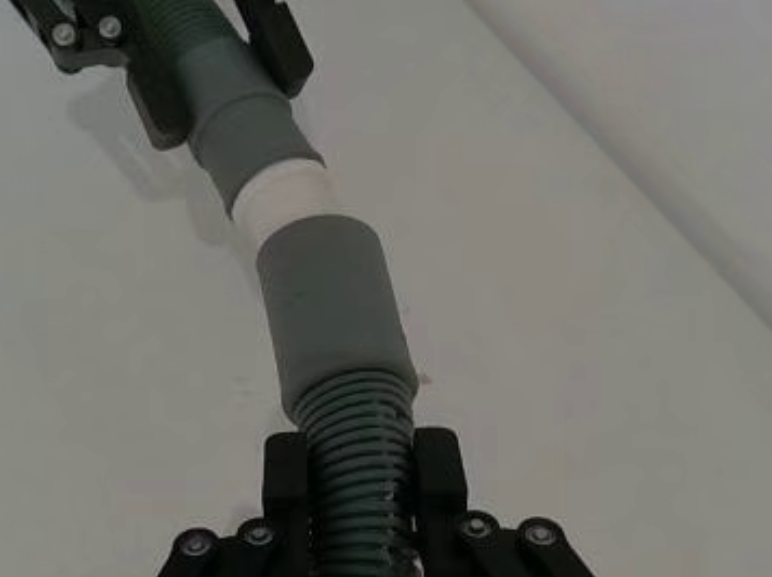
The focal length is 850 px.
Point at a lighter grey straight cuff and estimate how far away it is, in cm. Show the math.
Location: (245, 132)
Opposite edges: (189, 144), (278, 90)
Apparent size = sqrt((278 - 189)**2 + (144 - 90)**2) = 104 px
Actual size ~ 2.3 cm
Distance = focal length * actual size / apparent size = 850 * 2.3 / 104 = 18.8 cm
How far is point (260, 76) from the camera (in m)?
0.185
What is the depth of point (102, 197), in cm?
28.8
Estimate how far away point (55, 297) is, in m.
0.263
